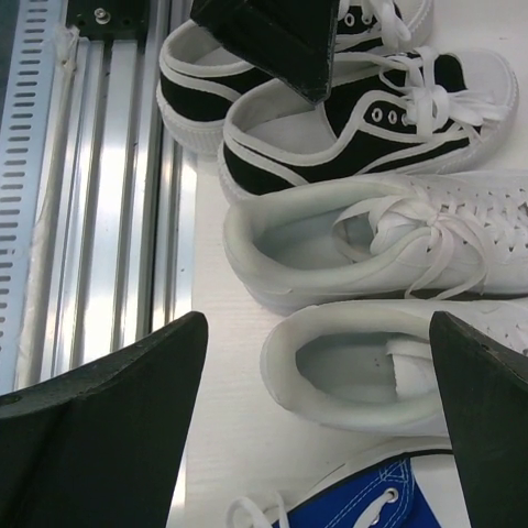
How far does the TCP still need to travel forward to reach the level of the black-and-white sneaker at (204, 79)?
Approximately 21.1 centimetres.
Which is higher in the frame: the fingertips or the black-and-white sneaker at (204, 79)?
The black-and-white sneaker at (204, 79).
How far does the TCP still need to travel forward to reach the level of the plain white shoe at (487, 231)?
Approximately 10.0 centimetres.
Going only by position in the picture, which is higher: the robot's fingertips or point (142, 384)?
The robot's fingertips.
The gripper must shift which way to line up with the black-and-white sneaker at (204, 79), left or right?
Left.
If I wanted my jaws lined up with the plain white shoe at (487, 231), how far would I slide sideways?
9.9 centimetres to the right.
